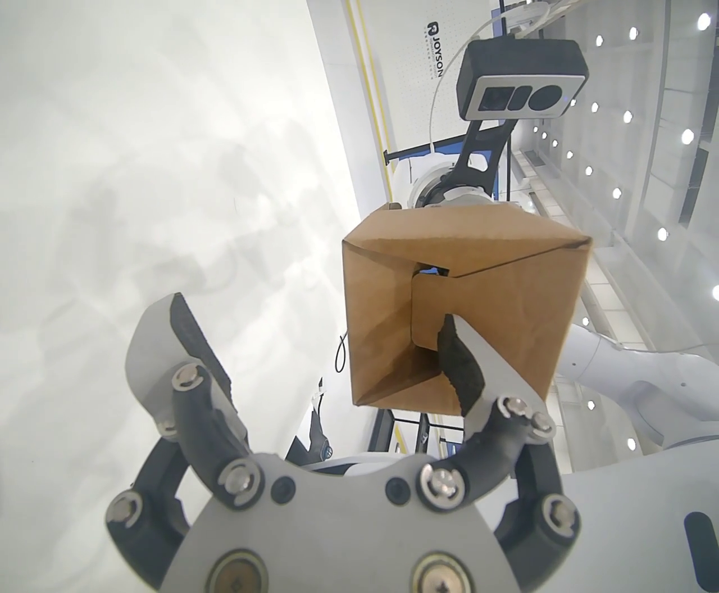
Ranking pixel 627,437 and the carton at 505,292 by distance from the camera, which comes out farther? pixel 627,437
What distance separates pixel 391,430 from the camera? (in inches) 96.3 inches
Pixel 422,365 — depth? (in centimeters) 15.4 centimeters
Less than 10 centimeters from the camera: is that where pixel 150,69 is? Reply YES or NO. NO
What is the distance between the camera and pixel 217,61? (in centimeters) 25.6 centimeters
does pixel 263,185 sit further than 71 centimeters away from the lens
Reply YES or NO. NO
